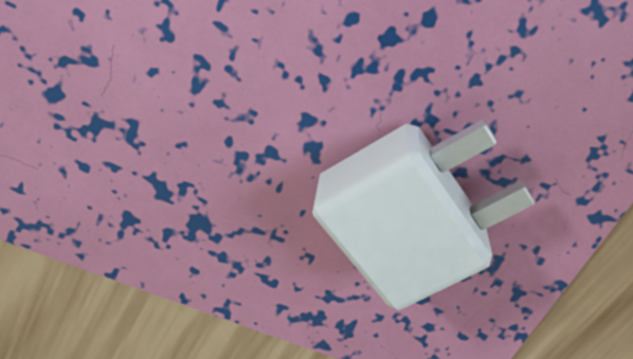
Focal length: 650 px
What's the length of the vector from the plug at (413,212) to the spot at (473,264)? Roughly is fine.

That's roughly 24 mm.

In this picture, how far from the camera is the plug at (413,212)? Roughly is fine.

168 mm, roughly.

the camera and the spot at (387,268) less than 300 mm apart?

Yes.

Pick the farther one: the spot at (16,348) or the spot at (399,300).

The spot at (16,348) lies farther out.

